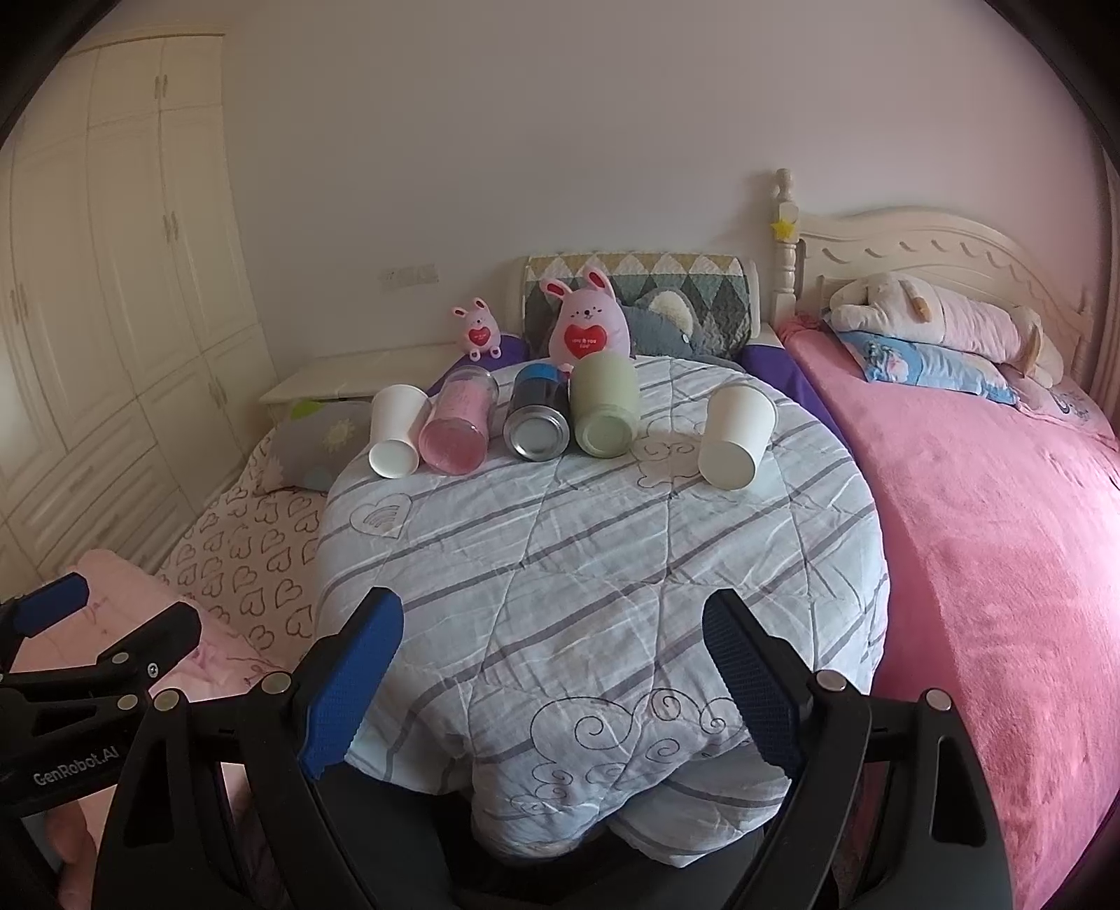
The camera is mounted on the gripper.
Benchmarked against the patterned cushion located at 701,295, is the white paper cup located at 394,431 farther or closer from the viewer's standpoint?
closer
Is the dark metal cup located at 537,417 narrow enough for gripper fingers that max out at 3 cm? (yes/no)
no
relative to the camera, is the patterned cushion located at 701,295 farther or closer than the dark metal cup located at 537,417?
farther
Pick the green cup located at 606,407 as your reference: is the white paper cup located at 394,431 to the left or to the right in the frame?
left
